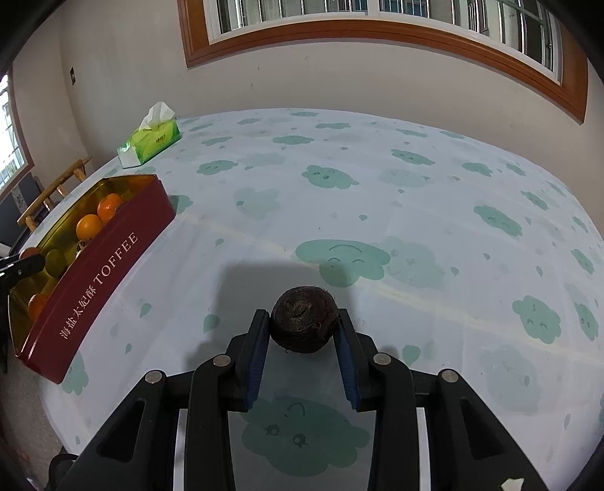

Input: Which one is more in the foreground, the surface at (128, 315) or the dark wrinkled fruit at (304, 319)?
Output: the dark wrinkled fruit at (304, 319)
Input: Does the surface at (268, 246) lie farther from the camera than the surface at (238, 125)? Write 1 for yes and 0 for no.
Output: 0
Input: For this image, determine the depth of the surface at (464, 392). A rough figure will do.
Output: approximately 52 millimetres
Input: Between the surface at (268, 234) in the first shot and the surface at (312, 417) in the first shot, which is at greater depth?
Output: the surface at (268, 234) in the first shot
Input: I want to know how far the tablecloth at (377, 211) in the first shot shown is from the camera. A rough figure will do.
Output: approximately 204 millimetres
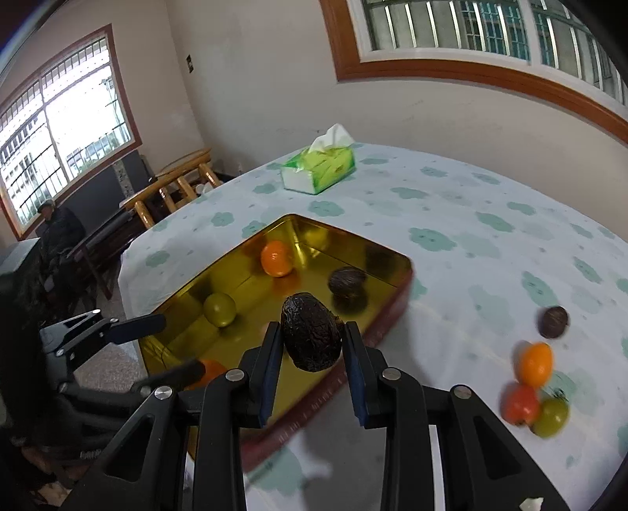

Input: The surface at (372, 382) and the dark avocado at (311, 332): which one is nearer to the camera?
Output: the surface at (372, 382)
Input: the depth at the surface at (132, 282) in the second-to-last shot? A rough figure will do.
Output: approximately 169 millimetres
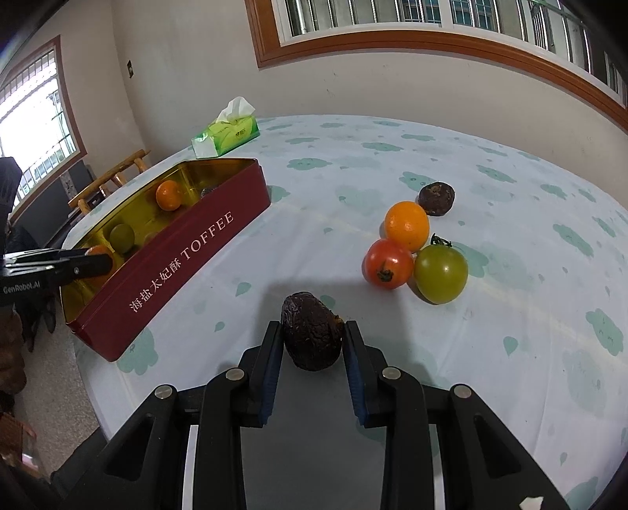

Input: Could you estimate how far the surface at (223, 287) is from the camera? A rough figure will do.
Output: approximately 177 millimetres
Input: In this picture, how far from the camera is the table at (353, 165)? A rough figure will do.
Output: approximately 301 millimetres
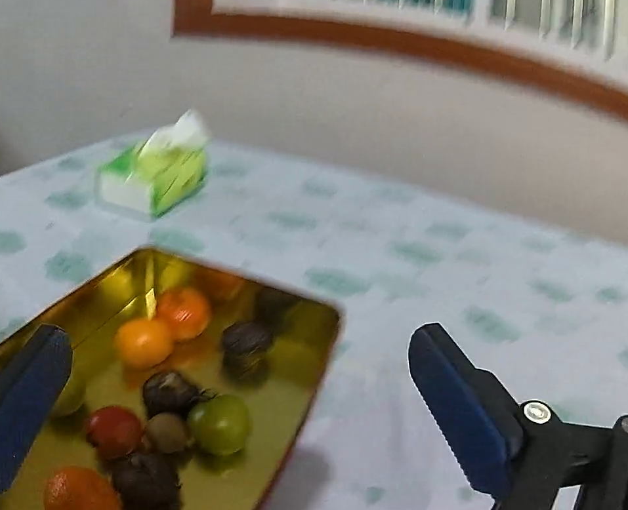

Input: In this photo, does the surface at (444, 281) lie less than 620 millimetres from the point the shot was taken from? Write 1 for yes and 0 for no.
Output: 1
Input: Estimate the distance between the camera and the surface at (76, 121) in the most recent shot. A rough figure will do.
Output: approximately 1164 millimetres
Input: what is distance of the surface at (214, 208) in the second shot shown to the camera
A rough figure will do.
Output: approximately 491 millimetres
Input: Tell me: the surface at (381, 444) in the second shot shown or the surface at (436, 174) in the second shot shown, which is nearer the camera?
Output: the surface at (381, 444) in the second shot shown
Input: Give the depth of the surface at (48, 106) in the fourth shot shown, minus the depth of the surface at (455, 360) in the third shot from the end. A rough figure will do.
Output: 1013 millimetres
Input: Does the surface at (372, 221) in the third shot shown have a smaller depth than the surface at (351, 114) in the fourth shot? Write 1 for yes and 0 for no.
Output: 1
